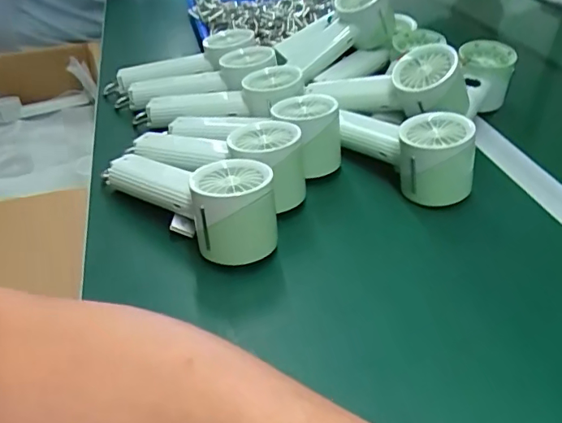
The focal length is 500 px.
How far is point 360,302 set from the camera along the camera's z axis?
0.408m

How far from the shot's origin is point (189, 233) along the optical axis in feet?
1.343

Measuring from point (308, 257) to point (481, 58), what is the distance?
34.1 centimetres

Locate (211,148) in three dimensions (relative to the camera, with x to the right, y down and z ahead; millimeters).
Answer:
(-63, -57, 455)

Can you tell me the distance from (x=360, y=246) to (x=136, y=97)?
0.341 m

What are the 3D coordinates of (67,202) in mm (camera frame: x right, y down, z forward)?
(-217, -9, 507)

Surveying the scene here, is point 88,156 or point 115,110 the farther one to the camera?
point 88,156

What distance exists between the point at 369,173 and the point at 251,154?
0.466 ft

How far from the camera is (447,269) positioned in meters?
0.427

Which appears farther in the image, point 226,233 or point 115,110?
point 115,110

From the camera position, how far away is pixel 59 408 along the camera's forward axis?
216 millimetres

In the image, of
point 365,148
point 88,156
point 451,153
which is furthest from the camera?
point 88,156

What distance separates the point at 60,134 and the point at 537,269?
72.1 centimetres

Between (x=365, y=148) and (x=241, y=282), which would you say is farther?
(x=365, y=148)

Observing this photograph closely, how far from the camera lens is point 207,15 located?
29.43 inches

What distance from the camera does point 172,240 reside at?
419mm

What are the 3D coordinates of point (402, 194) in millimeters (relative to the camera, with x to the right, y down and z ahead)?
(114, -16, 468)

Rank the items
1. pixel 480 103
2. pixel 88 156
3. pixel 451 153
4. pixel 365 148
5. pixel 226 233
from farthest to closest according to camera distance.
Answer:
pixel 88 156 → pixel 480 103 → pixel 365 148 → pixel 451 153 → pixel 226 233

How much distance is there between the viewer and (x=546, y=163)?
43.38 inches

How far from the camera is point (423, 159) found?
417 millimetres

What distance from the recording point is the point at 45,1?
88.0 cm

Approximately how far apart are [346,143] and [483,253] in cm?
16.0

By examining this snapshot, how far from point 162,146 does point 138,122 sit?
0.103m
